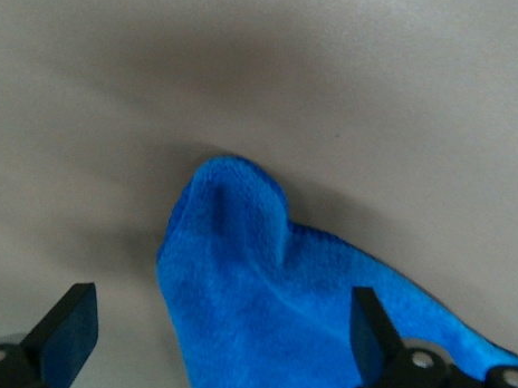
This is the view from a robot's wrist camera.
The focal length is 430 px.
(1) Please say distance from gripper finger tip until the blue towel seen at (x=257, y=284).
Solution: 27 mm.
